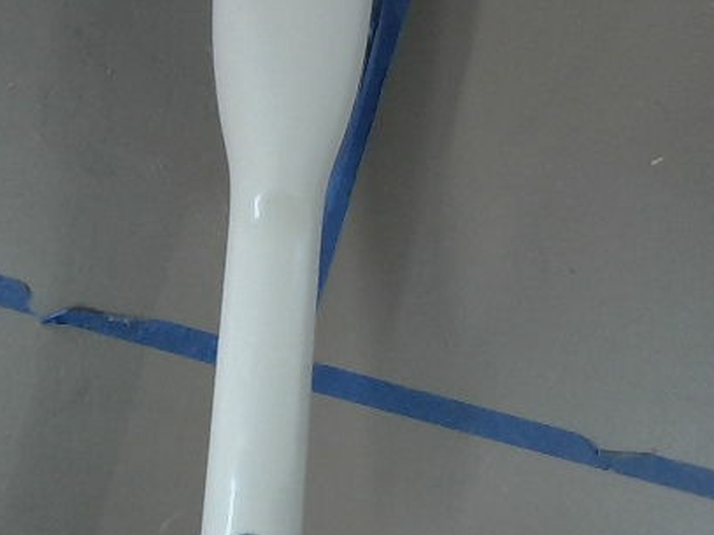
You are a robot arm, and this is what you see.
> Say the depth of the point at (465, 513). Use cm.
27.5 centimetres
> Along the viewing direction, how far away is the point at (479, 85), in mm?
251 millimetres
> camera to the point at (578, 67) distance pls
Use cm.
25.3 centimetres
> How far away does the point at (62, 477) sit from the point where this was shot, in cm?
26.0 centimetres
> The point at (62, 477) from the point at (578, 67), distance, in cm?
20.8 centimetres
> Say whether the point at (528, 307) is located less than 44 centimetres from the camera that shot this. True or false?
true
